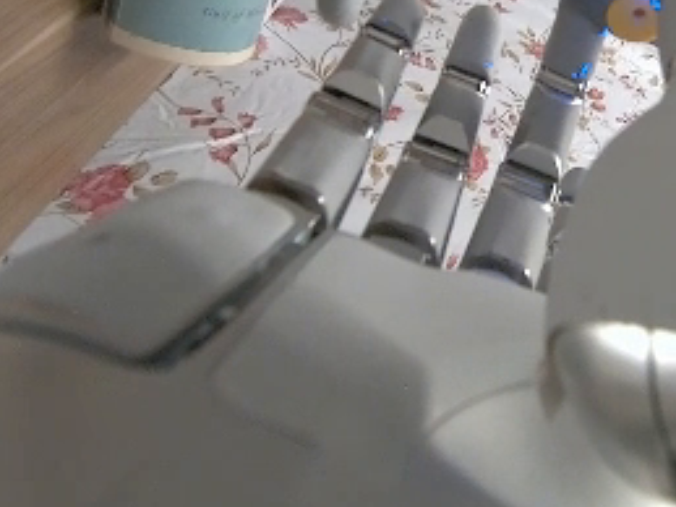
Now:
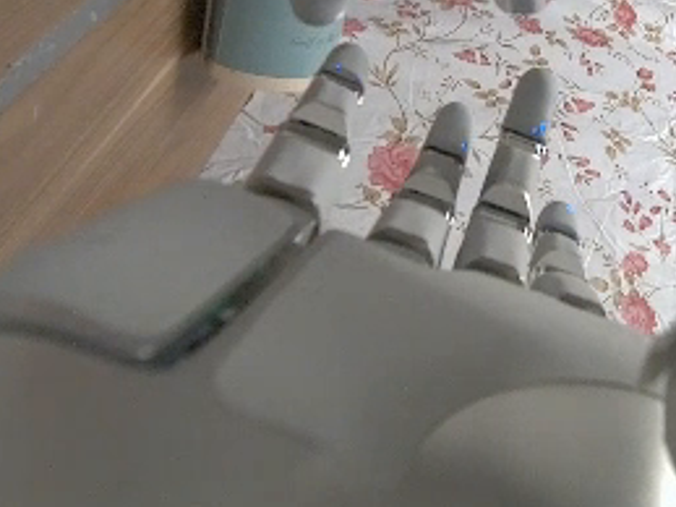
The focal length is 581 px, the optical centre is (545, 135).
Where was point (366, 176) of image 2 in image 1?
hidden
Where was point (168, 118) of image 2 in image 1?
[57, 82]
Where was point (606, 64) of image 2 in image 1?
hidden
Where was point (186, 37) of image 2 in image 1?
out of view
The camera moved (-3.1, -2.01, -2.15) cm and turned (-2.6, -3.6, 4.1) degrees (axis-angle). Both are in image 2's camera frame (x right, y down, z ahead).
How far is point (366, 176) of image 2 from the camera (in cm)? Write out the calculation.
Match in image 1: hidden, so can't triangulate
Depth: about 68.3 cm
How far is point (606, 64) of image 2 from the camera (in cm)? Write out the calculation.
Match in image 1: hidden, so can't triangulate
Depth: about 100.6 cm
